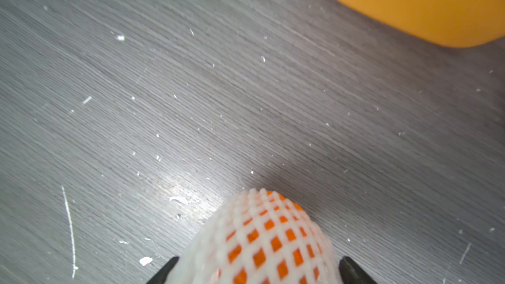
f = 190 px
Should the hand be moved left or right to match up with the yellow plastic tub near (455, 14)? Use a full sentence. Horizontally, the yellow plastic tub is offset from the gripper to the right.
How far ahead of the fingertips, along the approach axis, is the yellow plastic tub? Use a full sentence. Looking down the gripper's axis, the fingertips are behind the yellow plastic tub by 0.060 meters.
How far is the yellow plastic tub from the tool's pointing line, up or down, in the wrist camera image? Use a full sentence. To line the gripper up with the yellow plastic tub in its own frame, it must move 0.105 meters up.
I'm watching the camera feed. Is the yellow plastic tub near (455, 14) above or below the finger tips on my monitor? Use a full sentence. In the photo, the yellow plastic tub near (455, 14) is above the finger tips.
